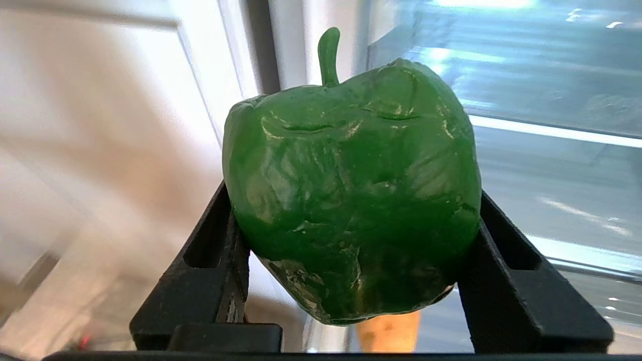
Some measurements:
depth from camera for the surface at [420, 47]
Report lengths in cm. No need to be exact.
33
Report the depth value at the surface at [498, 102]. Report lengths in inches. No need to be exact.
14
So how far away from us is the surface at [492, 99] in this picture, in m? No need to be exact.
0.37
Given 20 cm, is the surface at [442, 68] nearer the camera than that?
no
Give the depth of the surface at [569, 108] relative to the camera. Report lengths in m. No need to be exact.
0.36
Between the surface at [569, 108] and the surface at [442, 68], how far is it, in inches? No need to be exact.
6
